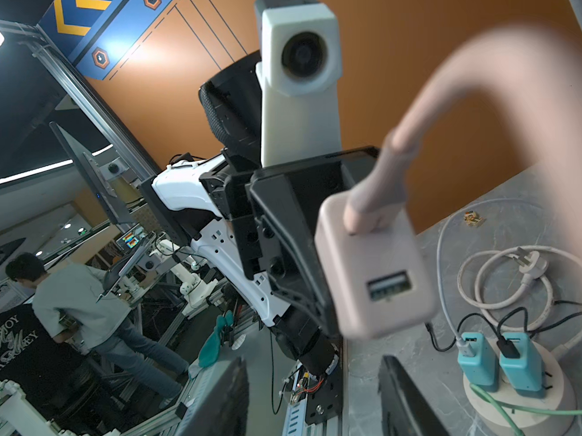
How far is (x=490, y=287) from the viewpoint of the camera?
0.460 metres

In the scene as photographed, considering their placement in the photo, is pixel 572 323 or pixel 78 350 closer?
pixel 572 323

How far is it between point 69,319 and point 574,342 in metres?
2.883

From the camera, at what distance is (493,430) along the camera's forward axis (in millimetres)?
319

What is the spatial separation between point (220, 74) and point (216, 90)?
0.48 inches

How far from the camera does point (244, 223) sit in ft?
0.586

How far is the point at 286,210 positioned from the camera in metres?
0.143

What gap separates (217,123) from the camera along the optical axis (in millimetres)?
249

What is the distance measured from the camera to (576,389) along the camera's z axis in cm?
30.0

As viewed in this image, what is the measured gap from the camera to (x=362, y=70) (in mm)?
657

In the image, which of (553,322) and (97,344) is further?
(97,344)

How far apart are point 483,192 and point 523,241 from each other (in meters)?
0.245

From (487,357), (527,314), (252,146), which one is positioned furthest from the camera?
(527,314)

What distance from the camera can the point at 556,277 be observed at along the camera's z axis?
39.7 cm

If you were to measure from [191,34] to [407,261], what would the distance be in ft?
2.593

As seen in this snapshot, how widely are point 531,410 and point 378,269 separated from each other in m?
0.332

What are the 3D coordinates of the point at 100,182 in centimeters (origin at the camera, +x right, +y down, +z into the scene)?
(-44.0, -8.1, 73.1)

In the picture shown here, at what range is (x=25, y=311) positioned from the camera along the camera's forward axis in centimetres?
242.5

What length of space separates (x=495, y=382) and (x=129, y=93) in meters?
0.913

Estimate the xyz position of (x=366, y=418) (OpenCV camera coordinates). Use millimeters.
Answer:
(113, 272, 446)

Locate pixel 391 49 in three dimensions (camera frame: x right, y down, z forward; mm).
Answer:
(224, -352, 629)

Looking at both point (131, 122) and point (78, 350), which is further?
point (78, 350)

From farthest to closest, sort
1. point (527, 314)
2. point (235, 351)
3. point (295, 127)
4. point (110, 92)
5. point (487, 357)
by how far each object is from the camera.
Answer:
point (235, 351)
point (110, 92)
point (527, 314)
point (487, 357)
point (295, 127)
